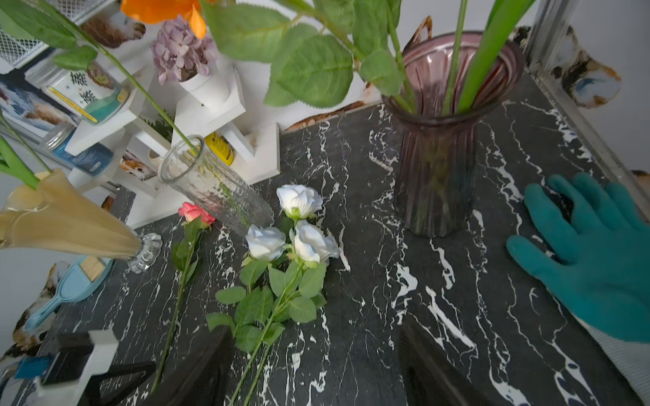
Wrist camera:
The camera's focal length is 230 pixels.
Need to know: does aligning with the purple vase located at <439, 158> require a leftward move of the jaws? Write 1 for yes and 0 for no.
0
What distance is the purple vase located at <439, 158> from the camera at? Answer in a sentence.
I'd estimate 21.7 centimetres.
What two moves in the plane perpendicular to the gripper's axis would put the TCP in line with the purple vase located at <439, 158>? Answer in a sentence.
It's 11.6 centimetres to the right and 2.9 centimetres up in the gripper's frame.
